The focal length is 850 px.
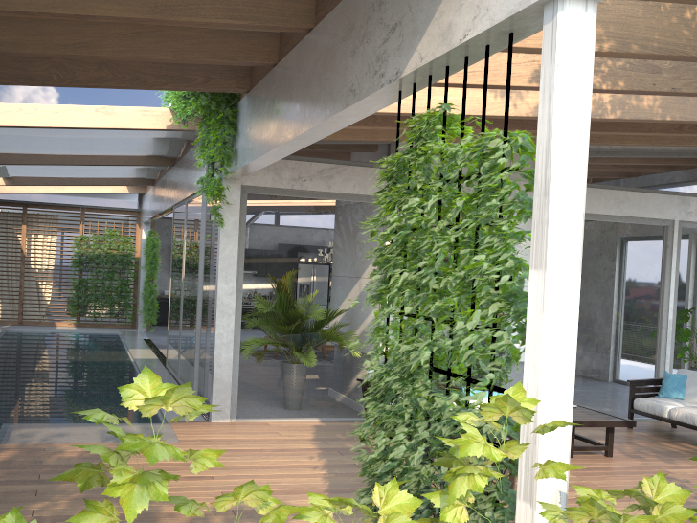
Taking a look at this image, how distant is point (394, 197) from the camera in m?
4.20

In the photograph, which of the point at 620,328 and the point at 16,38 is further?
the point at 620,328

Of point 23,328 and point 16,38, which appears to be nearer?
point 16,38

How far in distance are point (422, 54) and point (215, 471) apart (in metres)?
4.44

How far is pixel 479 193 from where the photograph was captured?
11.1 ft

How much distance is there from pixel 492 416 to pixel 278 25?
4225mm

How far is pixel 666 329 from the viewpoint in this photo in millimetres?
11190

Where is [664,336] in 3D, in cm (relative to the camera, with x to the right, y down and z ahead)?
(417, 99, 1118)

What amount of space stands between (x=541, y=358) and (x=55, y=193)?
62.9ft

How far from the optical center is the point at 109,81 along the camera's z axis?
7.75 metres

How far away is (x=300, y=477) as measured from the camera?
279 inches

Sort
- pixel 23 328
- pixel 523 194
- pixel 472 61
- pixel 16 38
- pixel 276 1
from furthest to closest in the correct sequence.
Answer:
pixel 23 328 → pixel 16 38 → pixel 276 1 → pixel 472 61 → pixel 523 194

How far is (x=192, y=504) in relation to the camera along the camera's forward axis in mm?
2165

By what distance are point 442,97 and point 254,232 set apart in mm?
2876

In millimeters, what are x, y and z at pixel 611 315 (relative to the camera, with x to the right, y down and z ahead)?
(3399, 702, 10981)

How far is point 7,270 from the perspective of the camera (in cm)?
2178

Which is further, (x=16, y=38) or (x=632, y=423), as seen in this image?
(x=632, y=423)

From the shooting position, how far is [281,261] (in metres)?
9.66

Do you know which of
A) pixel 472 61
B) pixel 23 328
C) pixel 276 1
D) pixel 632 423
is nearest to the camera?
pixel 472 61

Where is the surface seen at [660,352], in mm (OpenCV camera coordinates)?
(4106, 1206, 11169)

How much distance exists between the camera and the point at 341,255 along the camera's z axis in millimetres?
9874

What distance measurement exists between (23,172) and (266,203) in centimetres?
919

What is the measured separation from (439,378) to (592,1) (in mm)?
1656
